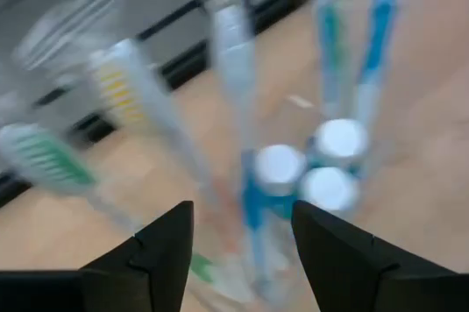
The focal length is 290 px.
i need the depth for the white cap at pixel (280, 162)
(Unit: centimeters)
approximately 14.2 cm
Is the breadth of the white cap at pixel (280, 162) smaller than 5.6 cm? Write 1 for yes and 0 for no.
1
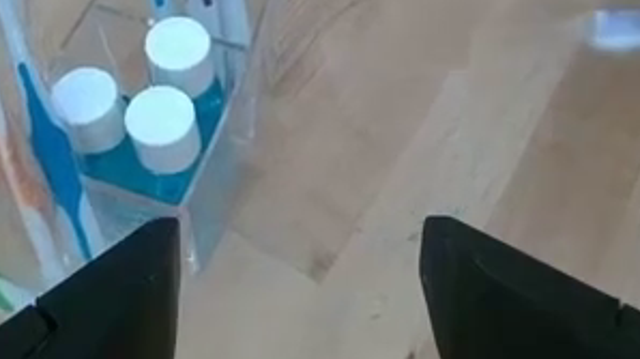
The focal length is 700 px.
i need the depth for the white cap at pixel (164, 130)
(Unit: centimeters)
approximately 21.7 cm
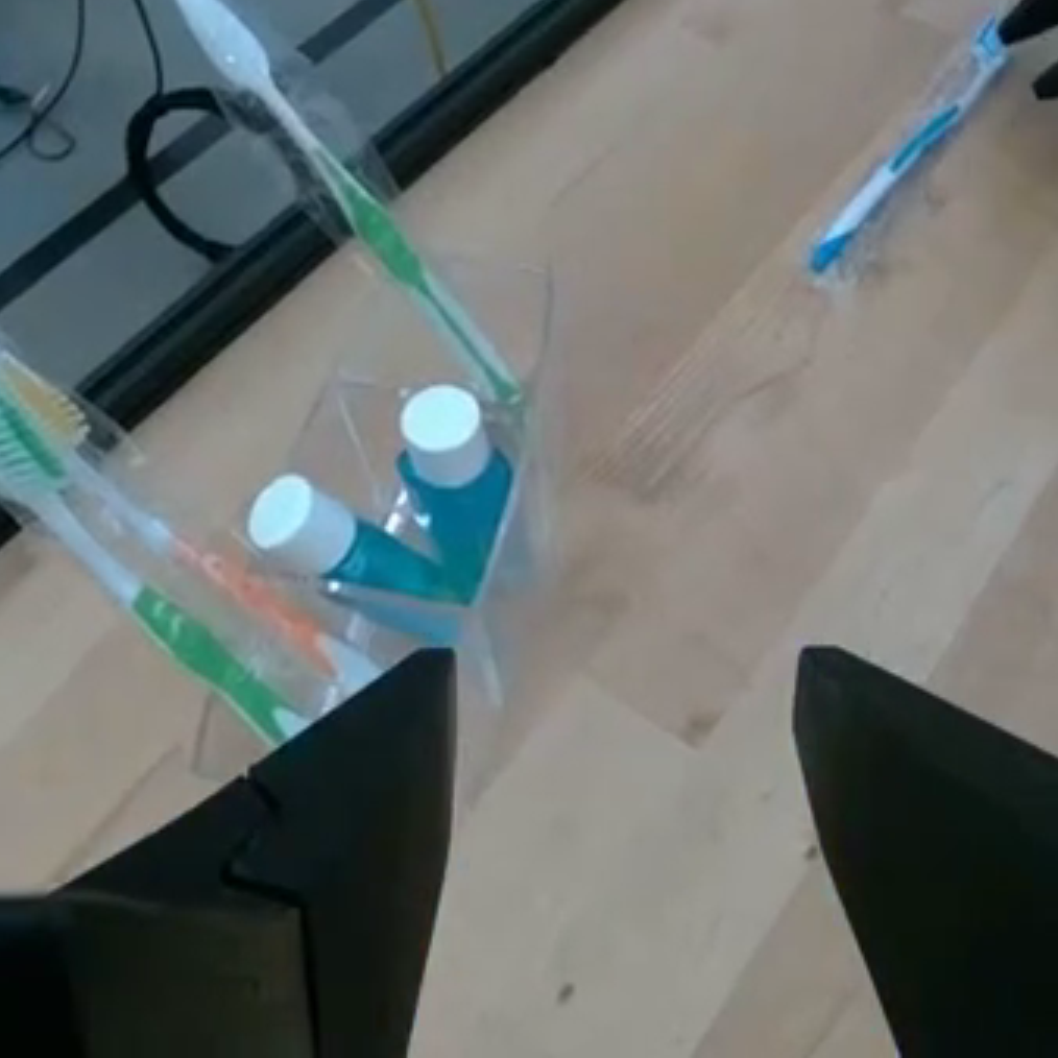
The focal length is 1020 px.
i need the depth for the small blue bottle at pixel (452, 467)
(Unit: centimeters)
approximately 28.2 cm
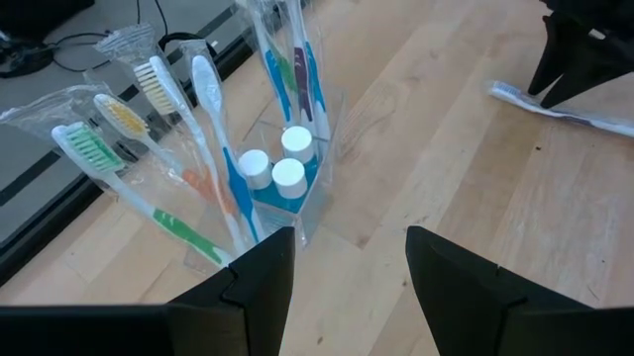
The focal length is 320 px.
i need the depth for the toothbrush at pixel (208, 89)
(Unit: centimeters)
approximately 18.7 cm
